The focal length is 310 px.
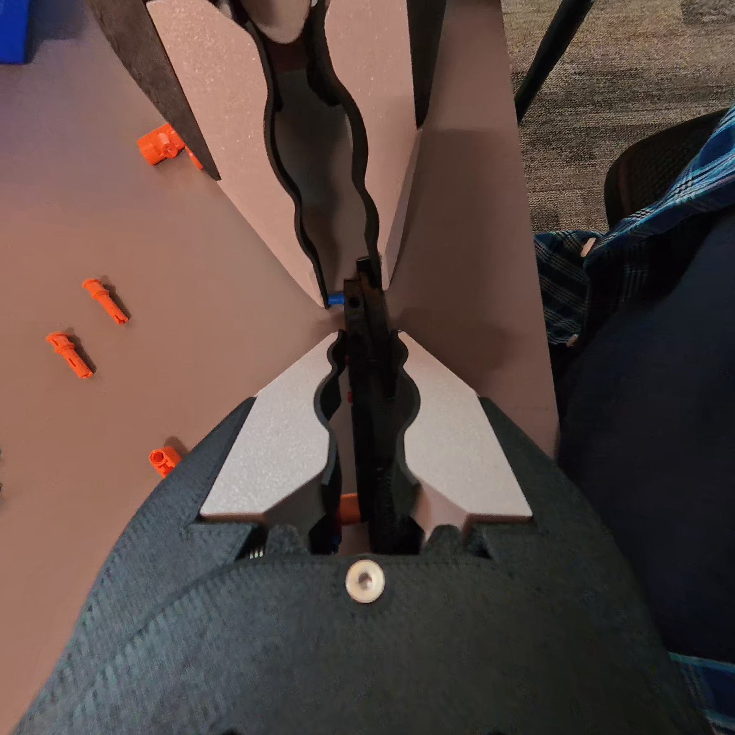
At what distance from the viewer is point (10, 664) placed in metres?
0.138

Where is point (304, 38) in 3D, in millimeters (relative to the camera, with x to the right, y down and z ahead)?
(-23, -121, 114)

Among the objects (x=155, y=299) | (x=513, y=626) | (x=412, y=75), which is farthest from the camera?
(x=155, y=299)

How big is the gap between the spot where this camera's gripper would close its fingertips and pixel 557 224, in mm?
1085

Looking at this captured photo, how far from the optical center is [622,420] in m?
0.128

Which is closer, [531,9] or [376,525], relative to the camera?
[376,525]

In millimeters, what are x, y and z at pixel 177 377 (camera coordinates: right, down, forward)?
(-94, 5, 152)

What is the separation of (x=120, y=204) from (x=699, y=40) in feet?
5.864

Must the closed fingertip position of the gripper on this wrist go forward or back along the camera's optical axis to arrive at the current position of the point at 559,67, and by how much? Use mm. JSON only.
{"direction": "forward", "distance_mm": 848}

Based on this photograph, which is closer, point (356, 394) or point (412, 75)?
point (412, 75)

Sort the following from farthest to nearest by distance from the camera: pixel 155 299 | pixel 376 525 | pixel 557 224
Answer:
pixel 557 224
pixel 155 299
pixel 376 525

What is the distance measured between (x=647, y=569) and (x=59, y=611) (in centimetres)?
24.6

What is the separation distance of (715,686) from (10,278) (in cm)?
31.7

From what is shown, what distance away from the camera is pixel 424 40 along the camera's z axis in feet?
0.305

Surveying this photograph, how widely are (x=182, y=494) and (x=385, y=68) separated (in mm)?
131

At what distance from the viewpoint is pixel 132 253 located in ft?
0.512

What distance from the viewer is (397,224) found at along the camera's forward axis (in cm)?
12.9

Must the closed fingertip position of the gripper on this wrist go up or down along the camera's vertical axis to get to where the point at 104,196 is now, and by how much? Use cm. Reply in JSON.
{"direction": "up", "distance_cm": 7.2}

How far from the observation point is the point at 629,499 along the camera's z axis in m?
0.119

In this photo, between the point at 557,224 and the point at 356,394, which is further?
the point at 557,224

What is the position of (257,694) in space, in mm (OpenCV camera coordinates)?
(-14, 41, 39)

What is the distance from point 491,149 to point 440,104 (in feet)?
0.122

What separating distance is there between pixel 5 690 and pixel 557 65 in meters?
1.616

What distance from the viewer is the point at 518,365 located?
6.12 inches

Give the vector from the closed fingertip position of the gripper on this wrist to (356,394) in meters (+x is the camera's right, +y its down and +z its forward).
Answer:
(-0.005, 0.028, -0.015)

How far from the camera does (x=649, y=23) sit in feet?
3.336

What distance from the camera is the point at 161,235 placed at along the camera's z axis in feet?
0.516
